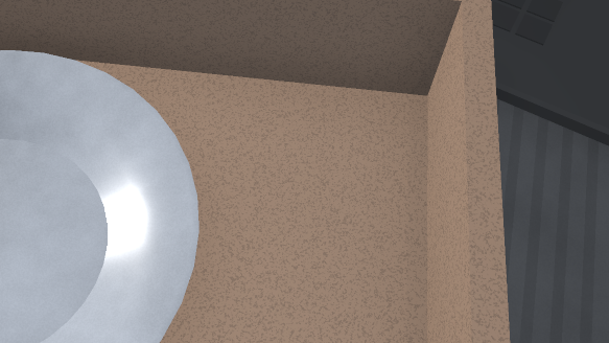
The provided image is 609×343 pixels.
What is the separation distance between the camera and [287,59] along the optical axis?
391 mm

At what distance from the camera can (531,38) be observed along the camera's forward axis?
0.422m

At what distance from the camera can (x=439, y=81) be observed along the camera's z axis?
38.1 cm

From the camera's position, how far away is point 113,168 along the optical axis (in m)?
0.363

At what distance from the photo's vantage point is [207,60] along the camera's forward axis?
39.7 centimetres

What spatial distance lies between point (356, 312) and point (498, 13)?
0.635 feet

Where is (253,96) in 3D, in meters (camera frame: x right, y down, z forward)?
(-0.027, -0.040, 0.401)

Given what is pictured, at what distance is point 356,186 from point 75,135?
0.468 feet

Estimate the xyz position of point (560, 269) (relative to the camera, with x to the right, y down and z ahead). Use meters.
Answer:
(0.121, 0.046, 0.366)

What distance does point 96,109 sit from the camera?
14.66 inches

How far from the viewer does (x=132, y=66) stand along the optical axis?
1.331 ft

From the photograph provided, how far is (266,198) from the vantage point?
37.1 centimetres

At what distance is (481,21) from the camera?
0.342 m

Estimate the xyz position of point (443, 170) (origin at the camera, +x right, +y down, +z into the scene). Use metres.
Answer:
(0.063, 0.000, 0.346)
